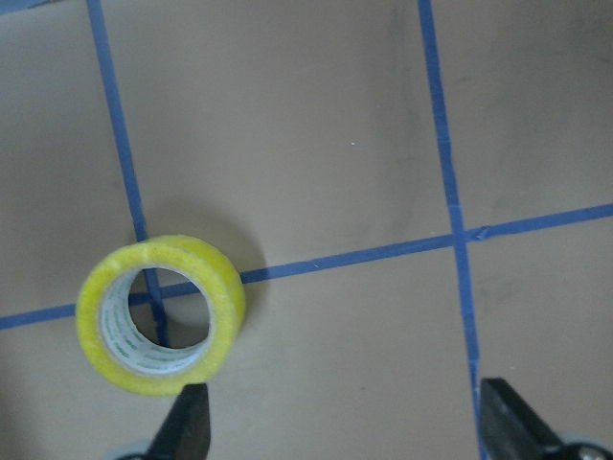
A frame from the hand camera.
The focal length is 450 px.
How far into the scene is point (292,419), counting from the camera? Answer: 369 mm.
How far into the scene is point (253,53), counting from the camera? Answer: 331 mm.
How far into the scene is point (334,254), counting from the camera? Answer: 351 mm.
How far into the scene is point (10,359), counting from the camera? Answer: 360 mm.
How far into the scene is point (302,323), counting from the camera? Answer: 358 mm.
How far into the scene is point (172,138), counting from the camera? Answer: 339 mm.
